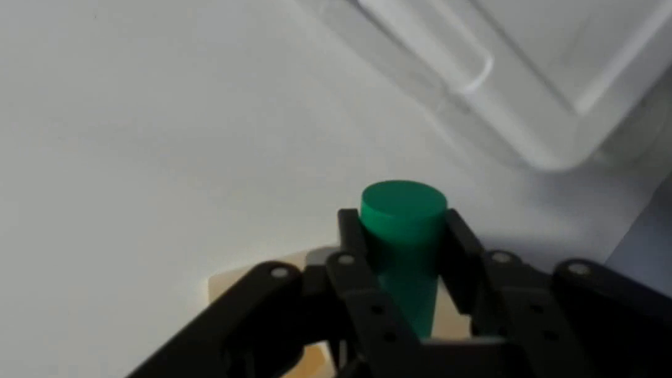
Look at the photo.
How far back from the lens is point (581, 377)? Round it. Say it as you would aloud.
Eight centimetres

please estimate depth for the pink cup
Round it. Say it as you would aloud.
Not in view

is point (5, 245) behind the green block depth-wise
Yes

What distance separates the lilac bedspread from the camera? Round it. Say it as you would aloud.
Not in frame

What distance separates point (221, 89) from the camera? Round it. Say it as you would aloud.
Twenty-eight centimetres

